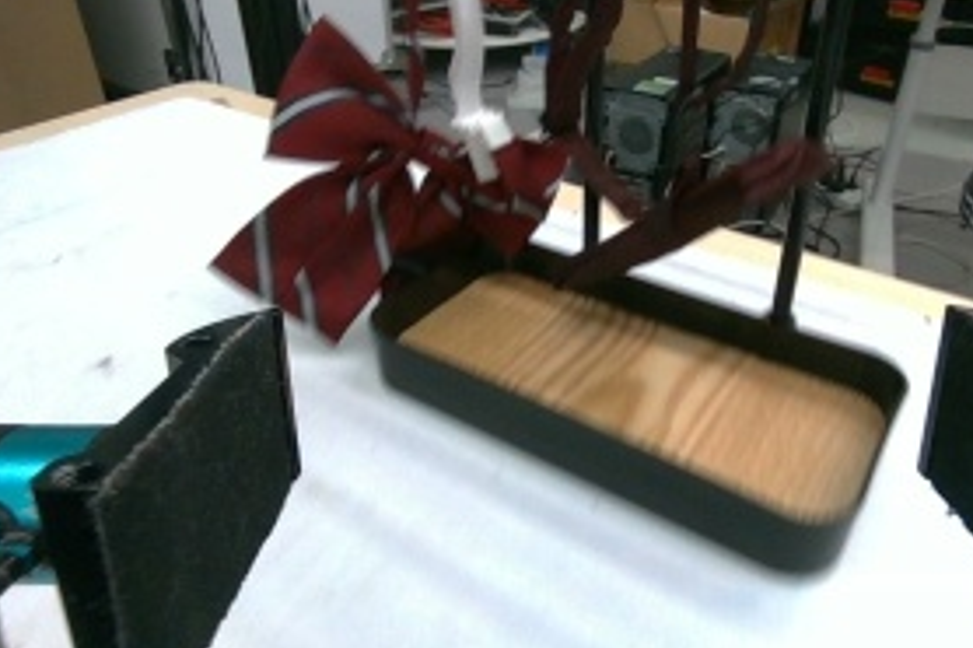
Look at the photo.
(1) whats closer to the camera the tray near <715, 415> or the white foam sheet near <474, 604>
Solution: white foam sheet
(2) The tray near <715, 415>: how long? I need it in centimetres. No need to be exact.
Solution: 20
